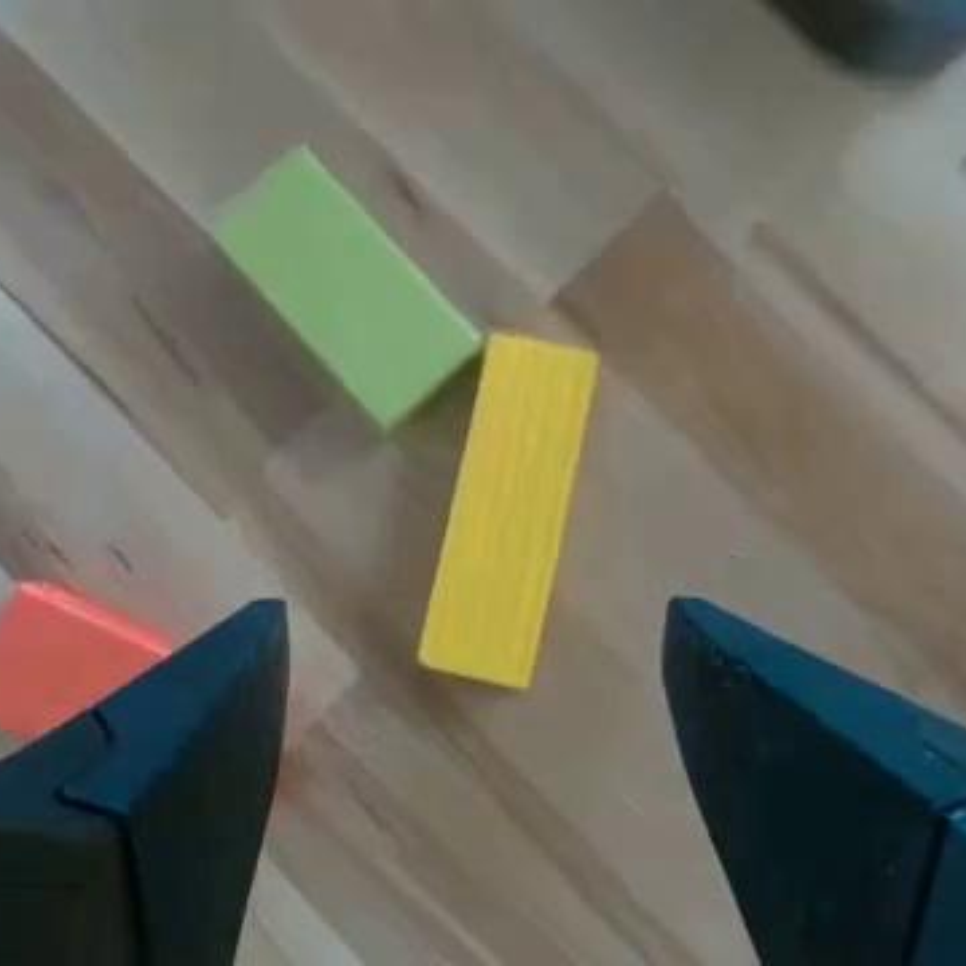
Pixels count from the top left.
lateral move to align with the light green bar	left by 17 mm
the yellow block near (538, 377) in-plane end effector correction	right by 19 mm; up by 12 mm
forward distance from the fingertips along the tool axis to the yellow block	88 mm
